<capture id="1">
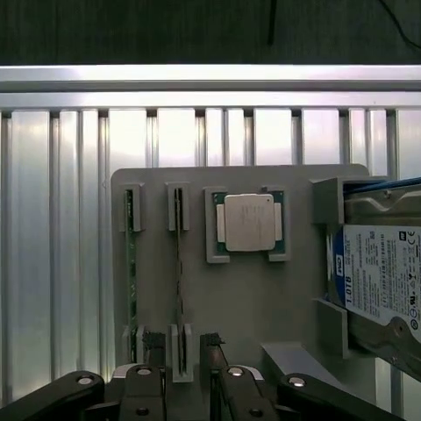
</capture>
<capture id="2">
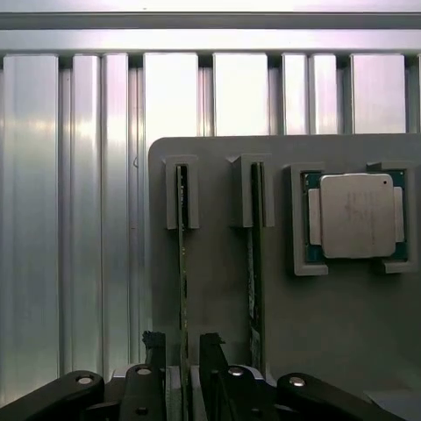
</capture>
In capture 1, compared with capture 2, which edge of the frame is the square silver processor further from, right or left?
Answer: Right.
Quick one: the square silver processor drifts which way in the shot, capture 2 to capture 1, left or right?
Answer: Left.
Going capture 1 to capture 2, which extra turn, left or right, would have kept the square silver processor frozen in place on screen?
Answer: Right.
